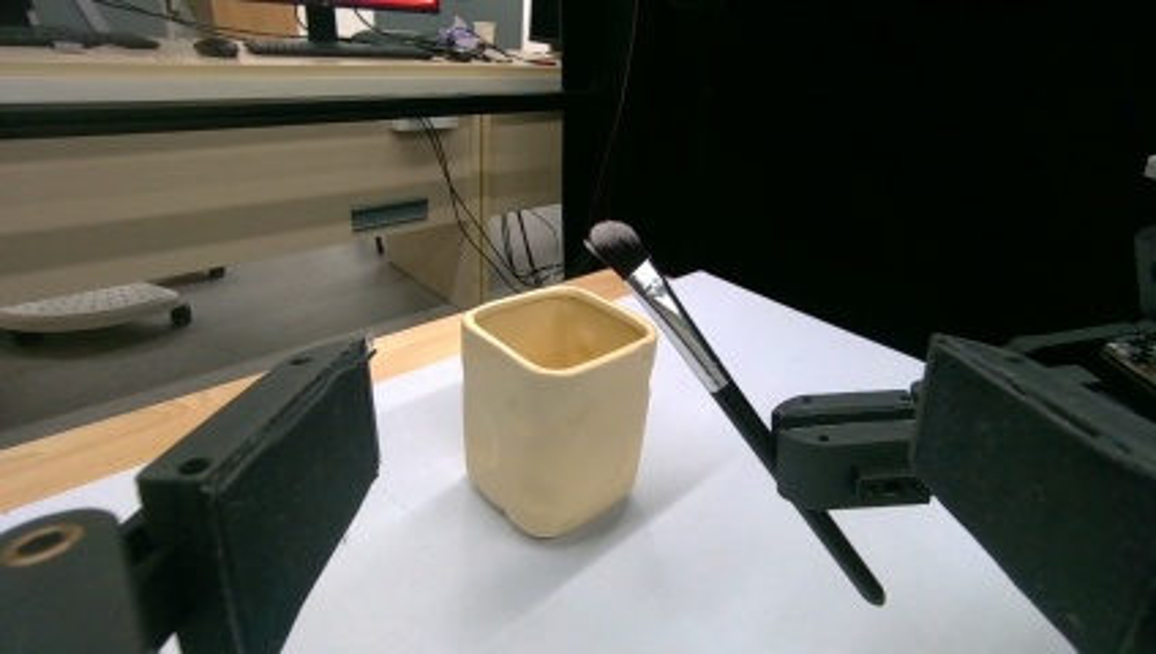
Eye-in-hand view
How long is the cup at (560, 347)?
5.4 in
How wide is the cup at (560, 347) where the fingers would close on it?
3.8 in
